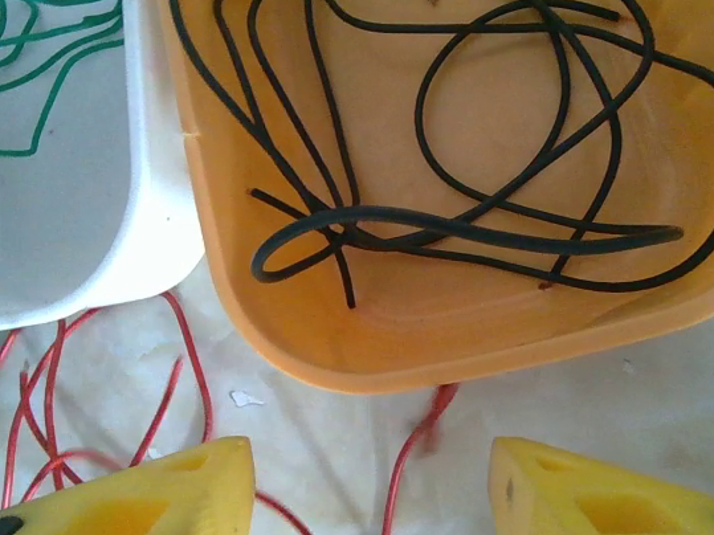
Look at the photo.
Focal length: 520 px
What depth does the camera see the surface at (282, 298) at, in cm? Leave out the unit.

17.3

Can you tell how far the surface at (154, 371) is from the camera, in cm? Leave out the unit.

24.1

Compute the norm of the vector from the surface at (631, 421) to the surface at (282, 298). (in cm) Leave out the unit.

12.8

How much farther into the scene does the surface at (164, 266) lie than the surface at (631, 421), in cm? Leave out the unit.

3.0

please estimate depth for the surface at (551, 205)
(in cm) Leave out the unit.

18.8

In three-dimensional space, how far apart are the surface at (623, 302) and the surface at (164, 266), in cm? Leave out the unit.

16.7

